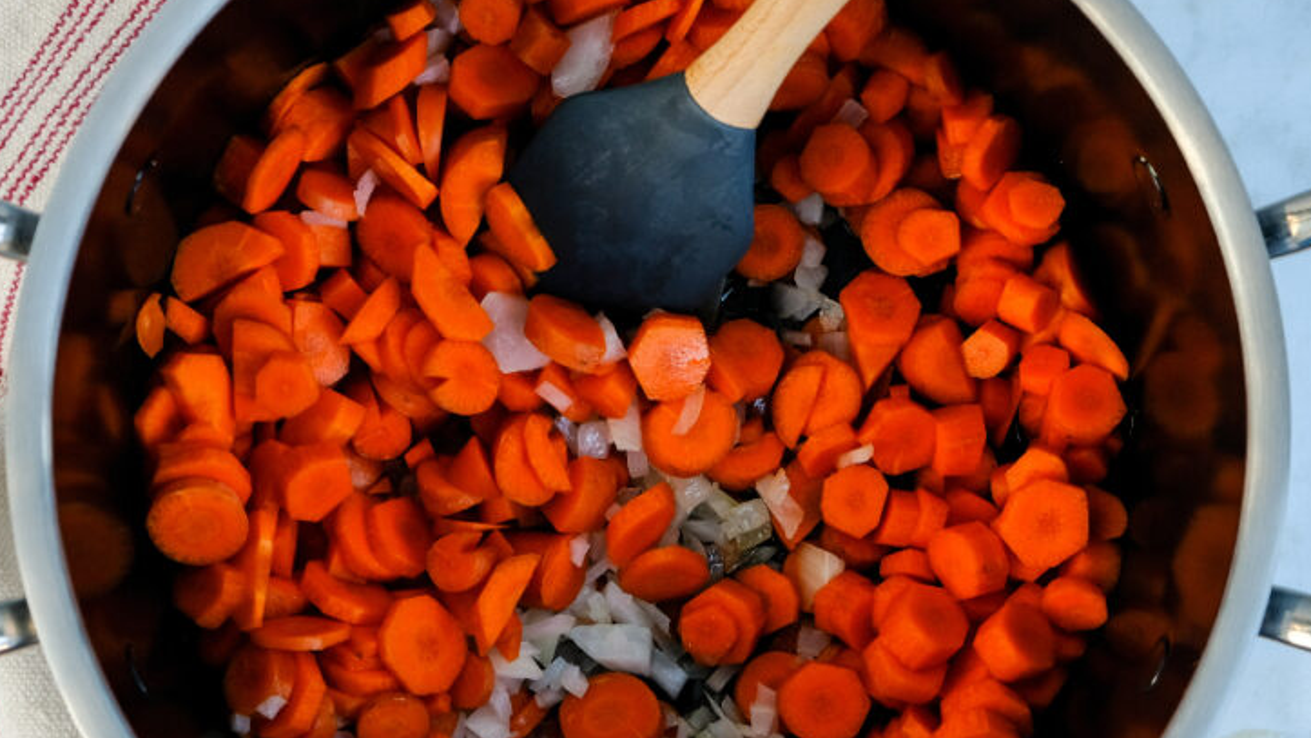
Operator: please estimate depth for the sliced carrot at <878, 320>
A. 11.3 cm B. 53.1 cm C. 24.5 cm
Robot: B
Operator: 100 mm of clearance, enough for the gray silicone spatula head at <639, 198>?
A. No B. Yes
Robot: B
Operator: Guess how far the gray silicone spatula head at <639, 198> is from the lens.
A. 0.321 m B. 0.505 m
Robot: B
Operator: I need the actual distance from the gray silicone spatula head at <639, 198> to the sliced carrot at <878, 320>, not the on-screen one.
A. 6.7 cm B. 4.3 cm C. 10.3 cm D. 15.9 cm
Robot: A
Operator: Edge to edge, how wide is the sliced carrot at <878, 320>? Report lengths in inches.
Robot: 0.6 in
